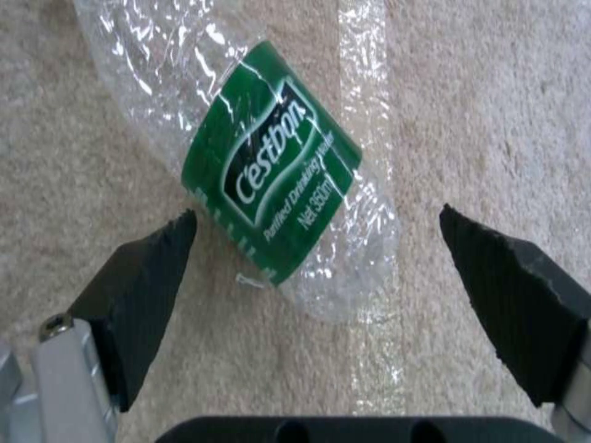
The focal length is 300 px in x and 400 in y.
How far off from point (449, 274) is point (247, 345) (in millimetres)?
147

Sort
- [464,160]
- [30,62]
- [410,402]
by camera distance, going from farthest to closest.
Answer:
[464,160] → [410,402] → [30,62]

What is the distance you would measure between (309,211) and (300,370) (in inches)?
3.23

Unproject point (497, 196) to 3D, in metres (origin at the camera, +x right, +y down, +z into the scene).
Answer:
(0.165, -0.015, 0.245)

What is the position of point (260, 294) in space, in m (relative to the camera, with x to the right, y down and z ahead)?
(-0.018, 0.028, 0.153)

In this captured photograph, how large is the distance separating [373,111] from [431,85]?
0.206 ft

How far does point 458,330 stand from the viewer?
208 mm

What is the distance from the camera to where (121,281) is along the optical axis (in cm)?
8.0

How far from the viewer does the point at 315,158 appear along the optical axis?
10.2 cm

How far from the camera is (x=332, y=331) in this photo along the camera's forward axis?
0.167 metres

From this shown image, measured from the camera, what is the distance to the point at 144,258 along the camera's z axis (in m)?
0.088

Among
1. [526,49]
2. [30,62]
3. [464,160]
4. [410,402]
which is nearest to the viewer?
[30,62]

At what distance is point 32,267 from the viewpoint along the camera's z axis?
11.7cm

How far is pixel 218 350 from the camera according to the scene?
0.464 feet

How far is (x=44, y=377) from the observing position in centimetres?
6.0

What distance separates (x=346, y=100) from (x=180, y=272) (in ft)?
0.435

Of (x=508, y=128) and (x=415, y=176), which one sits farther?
(x=508, y=128)

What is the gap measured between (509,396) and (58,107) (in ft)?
1.007

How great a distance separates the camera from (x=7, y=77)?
0.397 feet

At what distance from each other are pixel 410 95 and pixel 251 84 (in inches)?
6.17

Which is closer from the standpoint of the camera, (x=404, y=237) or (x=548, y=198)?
(x=404, y=237)

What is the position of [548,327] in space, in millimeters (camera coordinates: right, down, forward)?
(66, 21, 78)
